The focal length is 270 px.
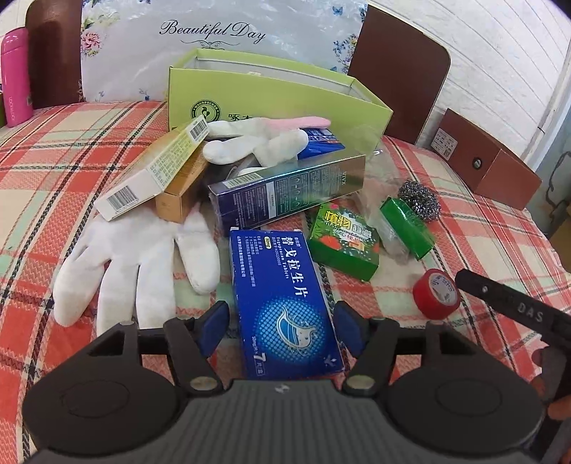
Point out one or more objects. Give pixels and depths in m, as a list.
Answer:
- blue medicine carton (286, 303): 0.156 m
- lime-green box (271, 96): 0.270 m
- long dark-blue box (286, 193): 0.208 m
- splayed white glove (132, 261): 0.160 m
- upright red tape roll (436, 294): 0.186 m
- green patterned packet (342, 246): 0.204 m

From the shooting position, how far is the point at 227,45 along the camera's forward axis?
1.102ft

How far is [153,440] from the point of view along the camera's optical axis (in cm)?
3.8

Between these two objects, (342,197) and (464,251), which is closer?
(342,197)

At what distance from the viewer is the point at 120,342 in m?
0.079

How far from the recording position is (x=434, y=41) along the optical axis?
1.100ft

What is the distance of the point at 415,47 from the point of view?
1.148 feet

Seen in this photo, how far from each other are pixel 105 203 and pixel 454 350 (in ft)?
0.724

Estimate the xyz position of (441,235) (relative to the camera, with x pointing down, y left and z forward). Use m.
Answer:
(-0.008, -0.202, 0.293)

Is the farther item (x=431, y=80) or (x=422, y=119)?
(x=422, y=119)

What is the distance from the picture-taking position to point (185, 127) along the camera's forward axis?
0.202 meters

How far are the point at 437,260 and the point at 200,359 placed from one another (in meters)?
0.274

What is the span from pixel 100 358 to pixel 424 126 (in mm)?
623

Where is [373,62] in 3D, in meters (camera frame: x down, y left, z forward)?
(-0.321, -0.165, 0.377)

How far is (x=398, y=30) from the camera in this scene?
32.7 centimetres

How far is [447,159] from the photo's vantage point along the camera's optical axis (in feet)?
1.554

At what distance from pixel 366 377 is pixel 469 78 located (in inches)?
26.46

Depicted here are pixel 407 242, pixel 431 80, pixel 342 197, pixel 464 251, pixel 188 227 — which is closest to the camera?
pixel 188 227
